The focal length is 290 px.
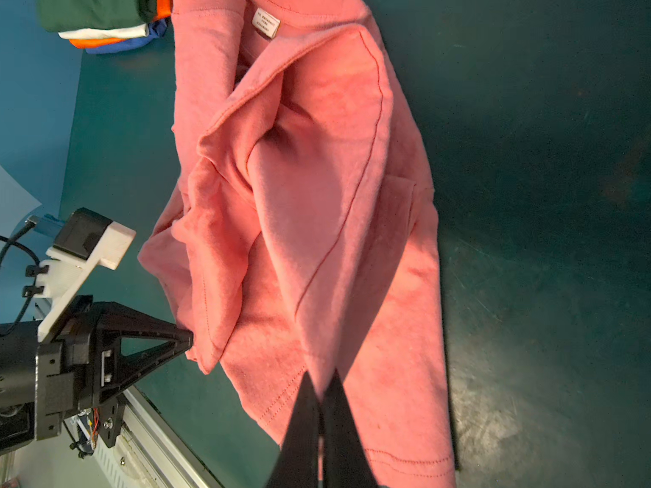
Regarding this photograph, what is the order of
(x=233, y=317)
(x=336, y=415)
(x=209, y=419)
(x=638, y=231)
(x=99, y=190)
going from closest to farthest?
(x=336, y=415)
(x=638, y=231)
(x=233, y=317)
(x=209, y=419)
(x=99, y=190)

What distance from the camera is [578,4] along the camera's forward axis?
0.516 ft

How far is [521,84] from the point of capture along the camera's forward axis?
171mm

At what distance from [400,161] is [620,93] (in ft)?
0.374

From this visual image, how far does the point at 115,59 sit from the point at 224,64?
14.70 inches

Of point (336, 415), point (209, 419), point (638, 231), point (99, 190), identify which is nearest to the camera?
point (336, 415)

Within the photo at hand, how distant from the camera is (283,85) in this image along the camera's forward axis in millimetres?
208

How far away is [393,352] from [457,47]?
198 mm

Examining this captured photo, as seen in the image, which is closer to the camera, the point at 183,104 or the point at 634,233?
the point at 634,233

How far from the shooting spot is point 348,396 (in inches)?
8.70

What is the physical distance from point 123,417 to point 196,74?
0.428m

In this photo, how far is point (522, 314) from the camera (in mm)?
172

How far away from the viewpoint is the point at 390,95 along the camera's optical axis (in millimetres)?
186

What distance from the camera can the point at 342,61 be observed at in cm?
19.5

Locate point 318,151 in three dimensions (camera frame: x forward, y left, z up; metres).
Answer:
(0.198, 0.005, 0.062)

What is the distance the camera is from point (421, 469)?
189mm

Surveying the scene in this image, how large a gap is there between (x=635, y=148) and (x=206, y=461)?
16.48 inches

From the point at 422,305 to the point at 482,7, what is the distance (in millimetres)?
187

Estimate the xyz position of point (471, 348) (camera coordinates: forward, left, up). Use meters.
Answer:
(0.186, -0.091, -0.060)

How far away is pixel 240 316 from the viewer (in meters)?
0.251

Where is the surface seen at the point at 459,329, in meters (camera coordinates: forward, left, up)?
(0.189, -0.085, -0.050)

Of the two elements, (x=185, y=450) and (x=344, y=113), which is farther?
(x=185, y=450)

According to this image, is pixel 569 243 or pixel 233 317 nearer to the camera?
pixel 569 243
